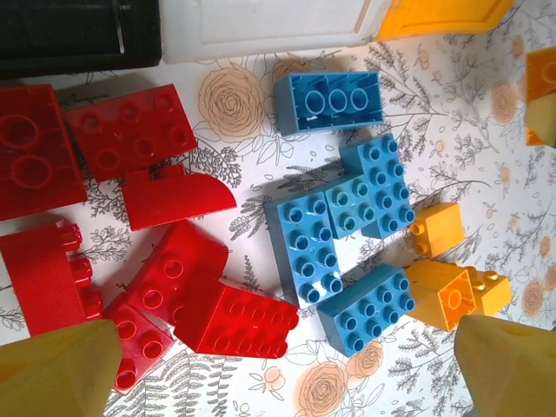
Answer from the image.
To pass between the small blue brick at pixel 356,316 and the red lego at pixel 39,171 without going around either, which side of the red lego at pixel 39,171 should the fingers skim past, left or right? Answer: right
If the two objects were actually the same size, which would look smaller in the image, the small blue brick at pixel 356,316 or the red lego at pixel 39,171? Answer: the small blue brick
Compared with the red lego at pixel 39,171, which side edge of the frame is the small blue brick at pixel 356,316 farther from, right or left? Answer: left
